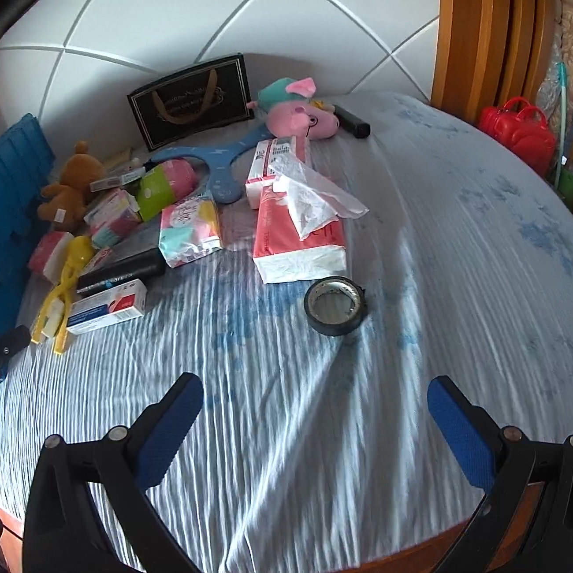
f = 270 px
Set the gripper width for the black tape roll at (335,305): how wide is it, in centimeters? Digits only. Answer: 5.7
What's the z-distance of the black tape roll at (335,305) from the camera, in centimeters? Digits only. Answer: 26.5
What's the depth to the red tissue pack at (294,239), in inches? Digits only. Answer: 9.7
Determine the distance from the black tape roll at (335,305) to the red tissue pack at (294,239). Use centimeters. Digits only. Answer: 7.5
